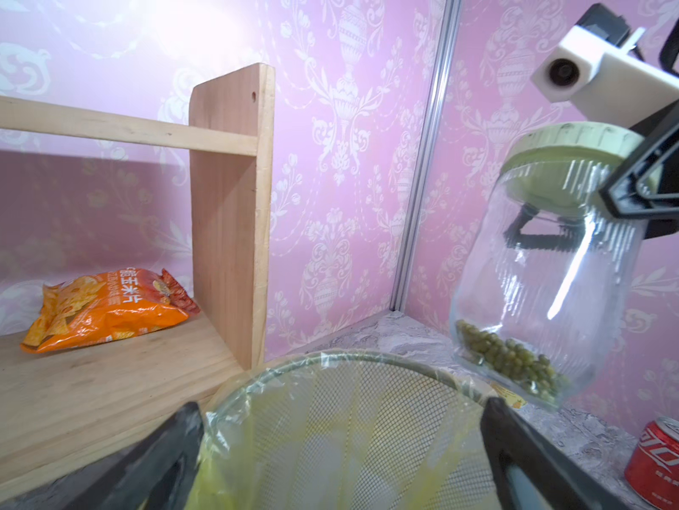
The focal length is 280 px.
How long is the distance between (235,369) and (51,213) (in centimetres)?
30.9

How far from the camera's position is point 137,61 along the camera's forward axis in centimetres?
37.9

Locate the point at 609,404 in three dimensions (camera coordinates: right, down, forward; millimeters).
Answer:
(597, 309, 626)

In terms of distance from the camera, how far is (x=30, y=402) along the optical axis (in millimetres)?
239

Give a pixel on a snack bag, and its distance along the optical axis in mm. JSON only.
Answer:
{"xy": [107, 304], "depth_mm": 303}

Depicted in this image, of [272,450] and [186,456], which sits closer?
[186,456]

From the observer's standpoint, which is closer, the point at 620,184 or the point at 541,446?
the point at 541,446

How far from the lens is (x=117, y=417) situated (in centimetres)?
23.5

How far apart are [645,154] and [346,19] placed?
605mm

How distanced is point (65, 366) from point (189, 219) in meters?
0.251

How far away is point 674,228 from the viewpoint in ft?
0.514

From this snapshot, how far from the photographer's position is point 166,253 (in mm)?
466

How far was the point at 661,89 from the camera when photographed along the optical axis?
0.169 metres

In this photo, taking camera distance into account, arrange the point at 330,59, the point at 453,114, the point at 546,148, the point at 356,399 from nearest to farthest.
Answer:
the point at 546,148 → the point at 356,399 → the point at 330,59 → the point at 453,114

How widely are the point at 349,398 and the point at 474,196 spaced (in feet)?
2.290

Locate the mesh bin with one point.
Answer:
(336, 358)

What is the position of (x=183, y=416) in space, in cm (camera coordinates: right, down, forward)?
(-4.6, 4.5, 8.6)

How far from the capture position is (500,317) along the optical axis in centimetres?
14.9

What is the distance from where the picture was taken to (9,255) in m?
0.351

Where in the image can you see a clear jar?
(542,287)
